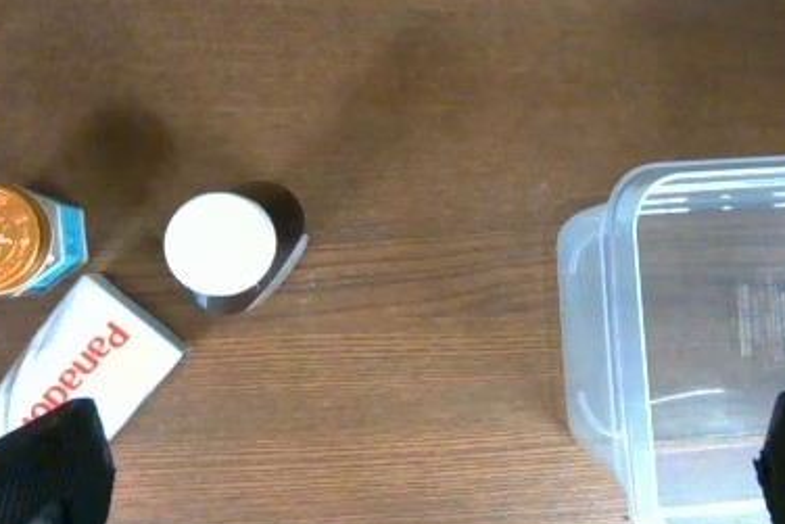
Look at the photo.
Would the gripper still be short of the container at (7, 234) after advancing 200mm in the direction it points? No.
My fingers vs the container at (7, 234): how far apart, left to right? 154mm left, approximately.
